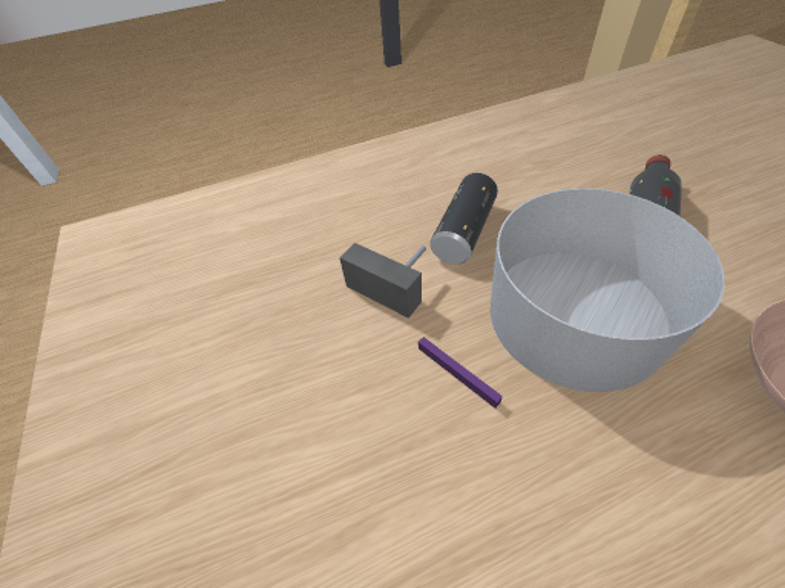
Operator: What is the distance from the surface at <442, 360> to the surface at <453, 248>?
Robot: 14.7 cm
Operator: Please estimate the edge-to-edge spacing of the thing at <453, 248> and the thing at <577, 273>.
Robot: 3.9 cm
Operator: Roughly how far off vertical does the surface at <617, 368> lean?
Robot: 3°
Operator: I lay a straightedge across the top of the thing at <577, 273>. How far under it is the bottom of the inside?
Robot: 9.3 cm
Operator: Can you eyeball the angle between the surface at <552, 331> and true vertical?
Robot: 2°
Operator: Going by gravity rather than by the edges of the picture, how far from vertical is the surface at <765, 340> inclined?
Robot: 41°
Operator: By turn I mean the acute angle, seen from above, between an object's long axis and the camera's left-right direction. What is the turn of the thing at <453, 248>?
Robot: 66°
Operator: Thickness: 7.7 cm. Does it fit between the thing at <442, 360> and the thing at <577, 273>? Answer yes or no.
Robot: no
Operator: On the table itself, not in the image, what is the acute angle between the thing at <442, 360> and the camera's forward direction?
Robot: 40°
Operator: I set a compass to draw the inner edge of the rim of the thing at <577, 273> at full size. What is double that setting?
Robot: 19.3 cm
